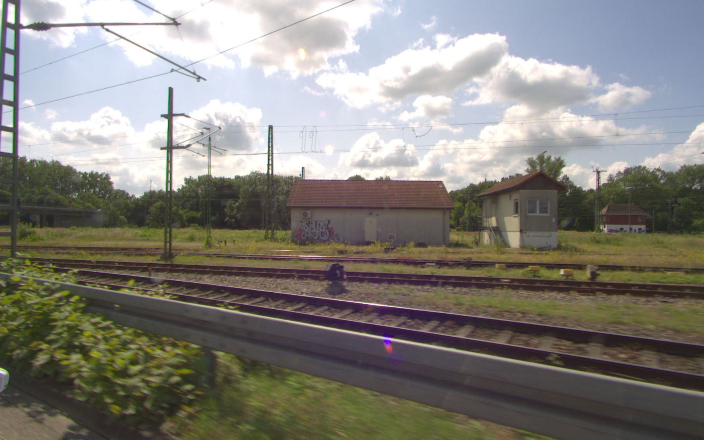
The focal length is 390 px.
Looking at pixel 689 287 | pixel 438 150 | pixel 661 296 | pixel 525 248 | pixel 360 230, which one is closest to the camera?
pixel 661 296

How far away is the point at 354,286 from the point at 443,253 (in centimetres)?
1569

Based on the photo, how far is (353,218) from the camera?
37.1 meters

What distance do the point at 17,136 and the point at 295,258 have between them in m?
14.0

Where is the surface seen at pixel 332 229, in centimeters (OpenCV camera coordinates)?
(-192, 87, 3715)

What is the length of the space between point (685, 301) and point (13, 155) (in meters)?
15.5

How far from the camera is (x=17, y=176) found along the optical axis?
788 centimetres

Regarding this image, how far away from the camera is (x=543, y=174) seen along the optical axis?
103 feet

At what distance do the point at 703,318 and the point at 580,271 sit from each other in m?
8.60

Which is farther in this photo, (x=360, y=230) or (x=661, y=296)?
(x=360, y=230)

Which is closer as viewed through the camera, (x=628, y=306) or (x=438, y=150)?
(x=628, y=306)

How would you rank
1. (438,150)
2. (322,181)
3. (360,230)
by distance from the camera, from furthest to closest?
(322,181) > (360,230) > (438,150)

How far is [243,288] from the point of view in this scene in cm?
1004

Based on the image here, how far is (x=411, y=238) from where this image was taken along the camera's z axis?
37139mm

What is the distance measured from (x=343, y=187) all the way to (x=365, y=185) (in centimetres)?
234

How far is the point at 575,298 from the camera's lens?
397 inches

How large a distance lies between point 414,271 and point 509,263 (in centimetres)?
678

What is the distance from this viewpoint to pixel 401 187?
40529mm

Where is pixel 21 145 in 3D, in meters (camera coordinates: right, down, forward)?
(-6.68, -1.44, 7.87)

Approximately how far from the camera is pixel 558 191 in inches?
1255

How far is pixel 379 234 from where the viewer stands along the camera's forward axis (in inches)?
1462

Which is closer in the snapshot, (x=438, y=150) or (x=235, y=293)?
(x=235, y=293)

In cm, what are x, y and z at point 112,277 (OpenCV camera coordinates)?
(-800, 183, 1300)
